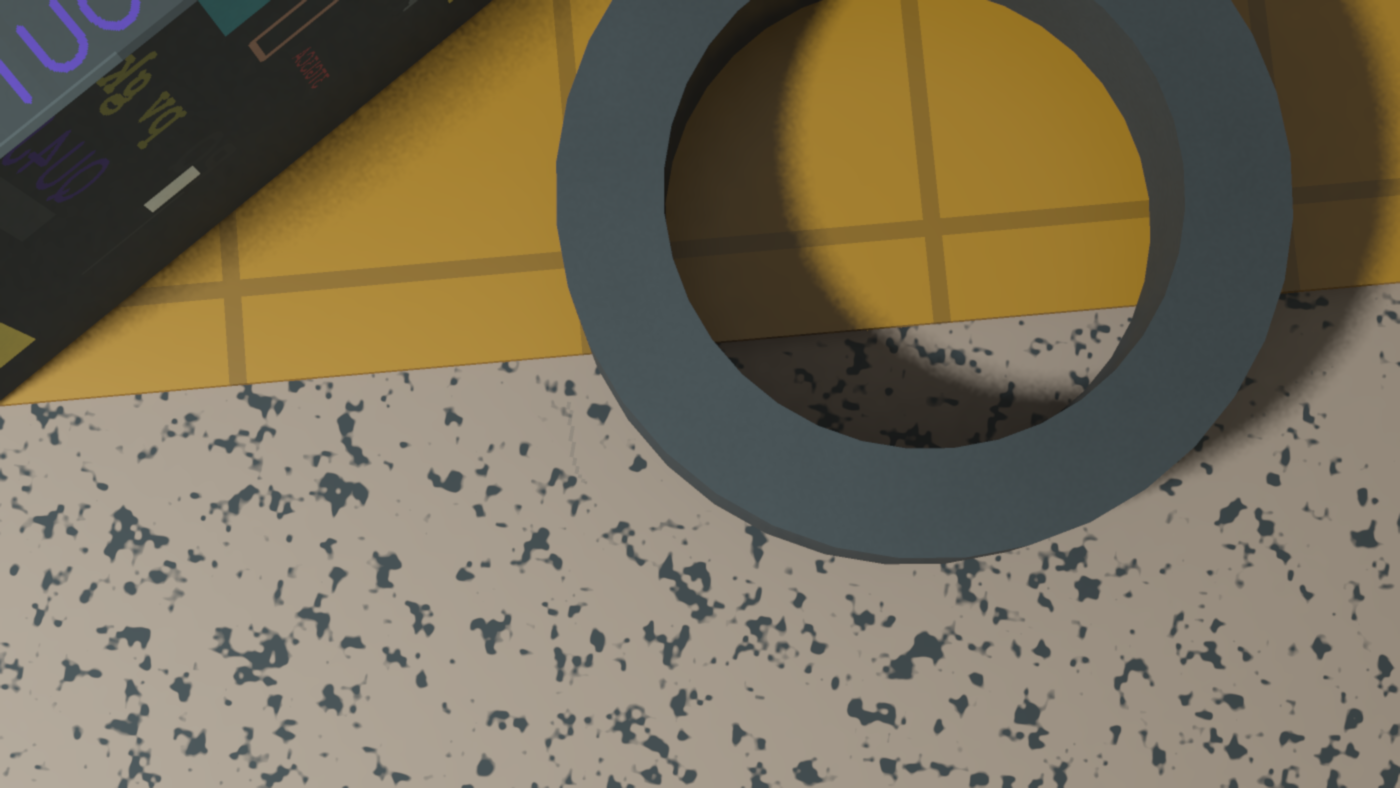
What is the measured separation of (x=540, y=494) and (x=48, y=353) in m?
0.08

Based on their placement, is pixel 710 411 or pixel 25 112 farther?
pixel 710 411

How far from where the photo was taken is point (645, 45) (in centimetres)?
31.6

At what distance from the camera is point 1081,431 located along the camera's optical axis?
31.0cm

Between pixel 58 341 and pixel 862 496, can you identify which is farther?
pixel 58 341

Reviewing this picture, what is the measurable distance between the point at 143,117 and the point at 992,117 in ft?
0.44

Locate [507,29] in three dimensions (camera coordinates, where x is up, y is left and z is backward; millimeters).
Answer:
(58, 30, -341)

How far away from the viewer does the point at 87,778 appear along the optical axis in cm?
32.9

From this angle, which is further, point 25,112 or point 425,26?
point 425,26

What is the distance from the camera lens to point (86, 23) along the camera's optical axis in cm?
25.9

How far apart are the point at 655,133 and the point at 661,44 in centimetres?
1.3

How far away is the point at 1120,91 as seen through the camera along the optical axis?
1.097ft

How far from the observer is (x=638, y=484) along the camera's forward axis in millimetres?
335

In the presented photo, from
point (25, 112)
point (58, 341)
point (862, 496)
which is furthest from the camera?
point (58, 341)

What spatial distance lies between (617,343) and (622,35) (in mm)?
46

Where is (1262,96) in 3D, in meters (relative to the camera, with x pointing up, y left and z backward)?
(0.044, -0.082, -0.316)

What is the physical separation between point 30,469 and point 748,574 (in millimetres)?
113

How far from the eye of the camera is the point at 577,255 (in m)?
0.31

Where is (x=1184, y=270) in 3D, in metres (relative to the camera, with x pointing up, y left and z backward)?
(0.018, -0.070, -0.313)

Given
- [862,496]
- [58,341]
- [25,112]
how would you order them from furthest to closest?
[58,341]
[862,496]
[25,112]

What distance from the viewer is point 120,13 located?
259 mm

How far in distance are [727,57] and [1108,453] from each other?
8.6 cm

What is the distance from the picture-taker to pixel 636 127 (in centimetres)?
31.5
